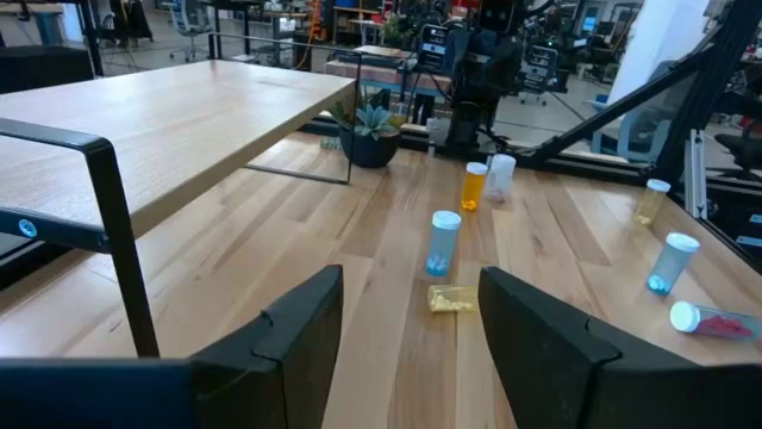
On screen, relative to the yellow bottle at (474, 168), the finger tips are lower.
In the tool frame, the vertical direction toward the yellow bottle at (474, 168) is down.
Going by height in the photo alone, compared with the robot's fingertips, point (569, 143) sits higher.
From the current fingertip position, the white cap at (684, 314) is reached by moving 26 cm to the right, 15 cm down and 20 cm forward.
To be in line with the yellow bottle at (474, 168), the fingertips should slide 11 cm to the right.
